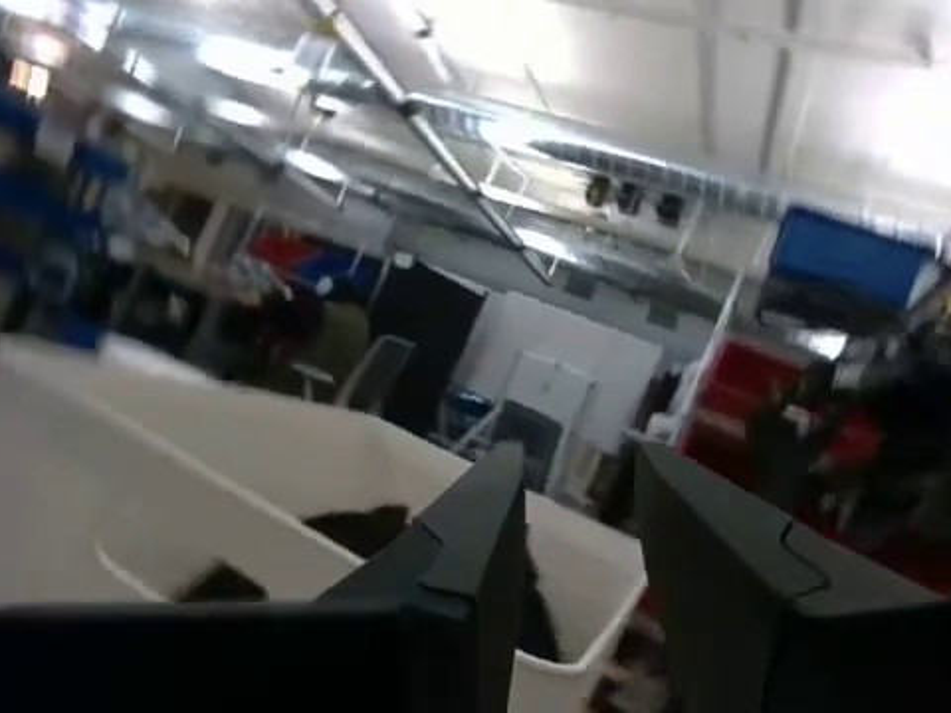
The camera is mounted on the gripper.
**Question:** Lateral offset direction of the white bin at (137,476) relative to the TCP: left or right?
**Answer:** left

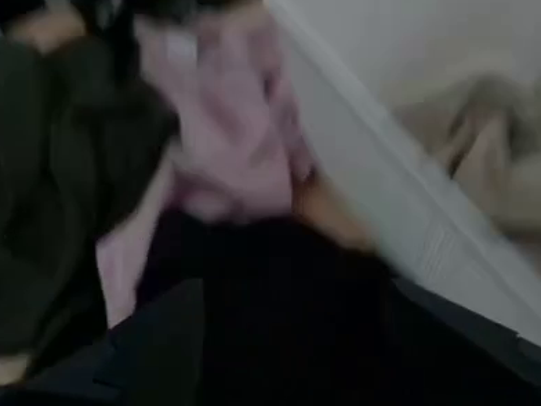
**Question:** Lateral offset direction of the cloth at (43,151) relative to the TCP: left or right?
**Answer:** left

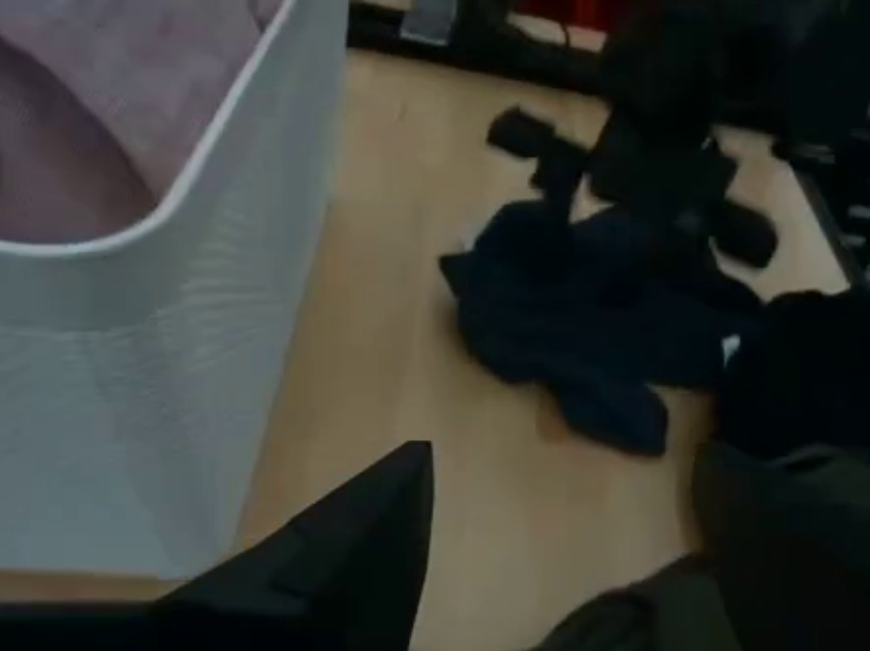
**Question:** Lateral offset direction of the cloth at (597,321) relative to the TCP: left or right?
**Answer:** right

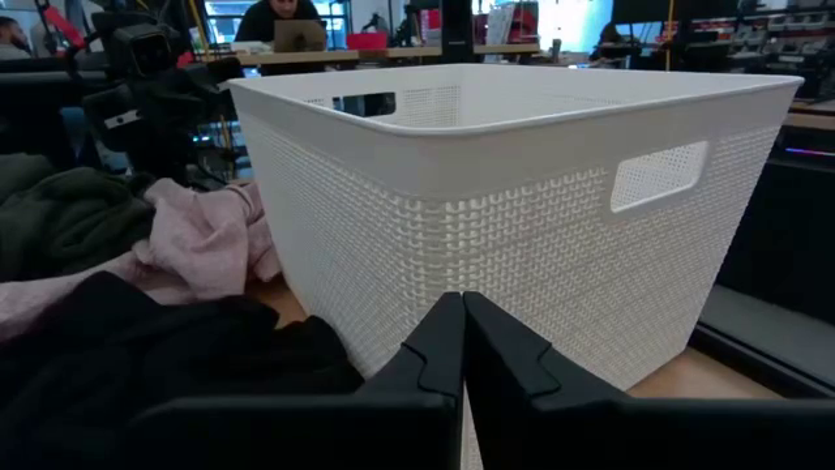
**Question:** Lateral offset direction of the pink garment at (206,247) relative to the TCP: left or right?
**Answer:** left

